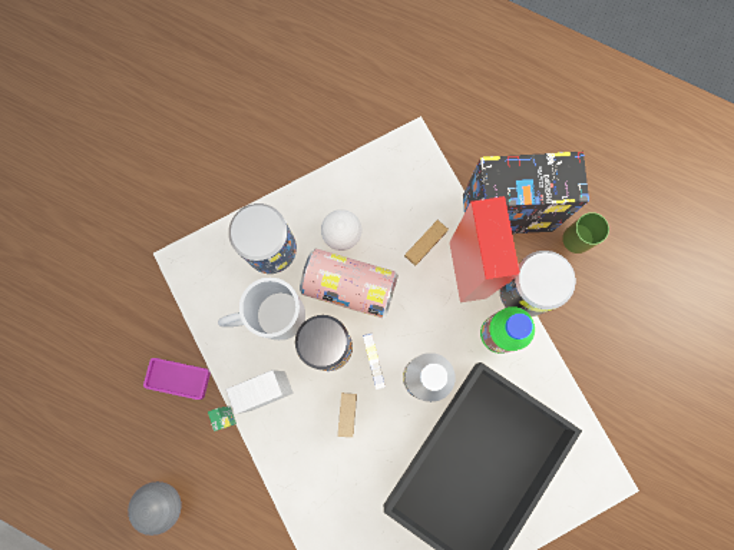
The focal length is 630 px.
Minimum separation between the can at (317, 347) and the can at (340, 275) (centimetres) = 2.3
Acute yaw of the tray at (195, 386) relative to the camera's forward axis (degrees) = 74
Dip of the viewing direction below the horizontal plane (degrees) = 80
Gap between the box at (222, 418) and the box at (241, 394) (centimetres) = 2.5
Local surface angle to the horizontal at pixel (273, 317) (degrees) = 0
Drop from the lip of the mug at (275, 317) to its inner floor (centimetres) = 9.4
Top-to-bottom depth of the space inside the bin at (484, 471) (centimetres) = 4.5
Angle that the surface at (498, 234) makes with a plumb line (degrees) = 90
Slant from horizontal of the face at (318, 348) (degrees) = 0
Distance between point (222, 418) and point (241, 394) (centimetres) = 6.4
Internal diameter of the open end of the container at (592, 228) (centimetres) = 4.1
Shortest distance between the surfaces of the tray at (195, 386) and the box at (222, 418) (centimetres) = 2.9
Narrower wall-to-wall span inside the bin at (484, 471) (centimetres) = 13.9
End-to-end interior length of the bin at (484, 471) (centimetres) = 21.3
